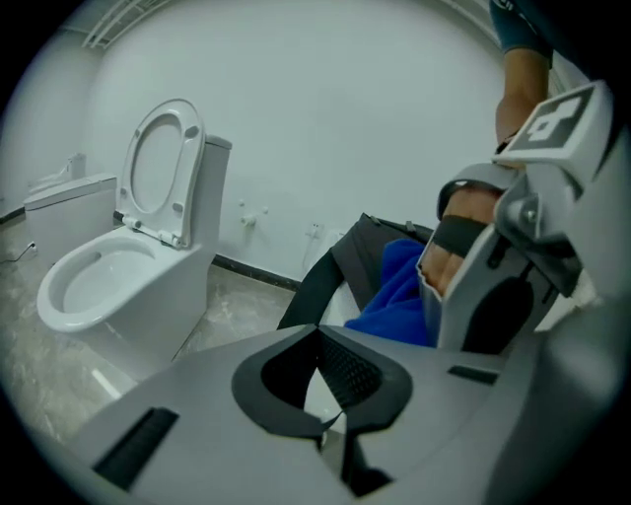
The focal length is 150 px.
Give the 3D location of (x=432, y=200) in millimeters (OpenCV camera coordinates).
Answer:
(687, -307, 709)

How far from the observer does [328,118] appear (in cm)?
58.8

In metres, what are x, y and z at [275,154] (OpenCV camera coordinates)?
(-0.198, -0.505, 0.665)

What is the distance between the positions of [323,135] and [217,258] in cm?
99.6

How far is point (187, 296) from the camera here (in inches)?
17.37

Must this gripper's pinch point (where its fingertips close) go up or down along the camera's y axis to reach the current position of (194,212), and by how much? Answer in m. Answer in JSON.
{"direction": "up", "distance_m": 0.173}

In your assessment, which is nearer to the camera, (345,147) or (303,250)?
(345,147)

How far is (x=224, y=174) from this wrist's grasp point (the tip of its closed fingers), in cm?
54.2

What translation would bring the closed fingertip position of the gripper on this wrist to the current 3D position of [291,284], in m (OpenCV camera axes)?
(-0.163, 0.157, 0.868)

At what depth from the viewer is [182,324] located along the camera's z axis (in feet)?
1.440

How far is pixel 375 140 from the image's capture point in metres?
0.616

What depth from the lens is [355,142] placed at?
0.628 meters

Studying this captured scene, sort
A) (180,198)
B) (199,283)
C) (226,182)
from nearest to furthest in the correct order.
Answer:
(180,198), (199,283), (226,182)

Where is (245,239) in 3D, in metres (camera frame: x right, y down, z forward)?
(-0.417, -0.086, 0.859)

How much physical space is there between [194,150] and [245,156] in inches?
18.67

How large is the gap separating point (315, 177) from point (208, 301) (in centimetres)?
87.9

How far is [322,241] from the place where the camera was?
839 millimetres

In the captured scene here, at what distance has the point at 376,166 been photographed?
2.183 ft

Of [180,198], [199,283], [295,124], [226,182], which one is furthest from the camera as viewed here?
[226,182]

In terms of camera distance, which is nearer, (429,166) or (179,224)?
(179,224)

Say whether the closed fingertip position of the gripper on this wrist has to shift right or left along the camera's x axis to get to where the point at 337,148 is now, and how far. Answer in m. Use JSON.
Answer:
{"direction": "right", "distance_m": 0.107}

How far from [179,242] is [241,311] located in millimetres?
521

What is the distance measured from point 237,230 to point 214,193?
0.450 metres

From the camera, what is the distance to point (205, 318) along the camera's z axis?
2.002 feet

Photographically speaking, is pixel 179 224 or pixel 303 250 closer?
pixel 179 224

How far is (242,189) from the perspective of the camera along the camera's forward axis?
741 millimetres

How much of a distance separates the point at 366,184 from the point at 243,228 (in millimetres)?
733
